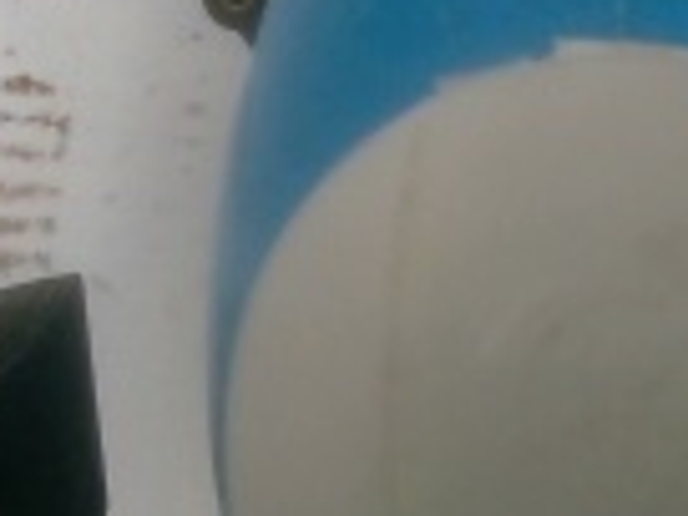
What distance is pixel <22, 245> from the camera at? Report lengths in m. ~0.358 meters.
Now find how far pixel <22, 245> is from pixel <139, 331>. Report lengths in m. ~0.046 meters.
Say how far pixel <149, 48> is from pixel <129, 336>. Report lengths in m. ~0.092 meters.
Under 0.2 meters from the camera, pixel <123, 422>? True or false? False.
How far into the scene is pixel <103, 194>, counting from the camera? Report lengths in m. ~0.355 meters.
Tell me the distance between the camera and pixel <139, 331>. Report lengths in m. ~0.356 meters.
